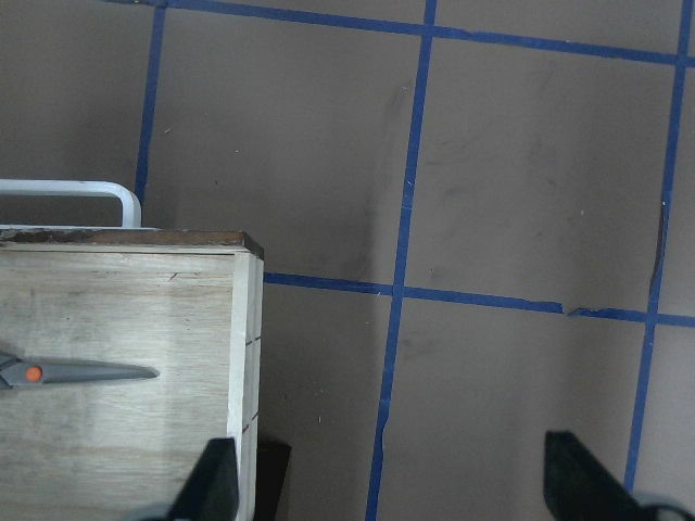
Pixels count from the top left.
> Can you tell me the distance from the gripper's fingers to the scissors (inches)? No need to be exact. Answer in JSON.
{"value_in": 12}
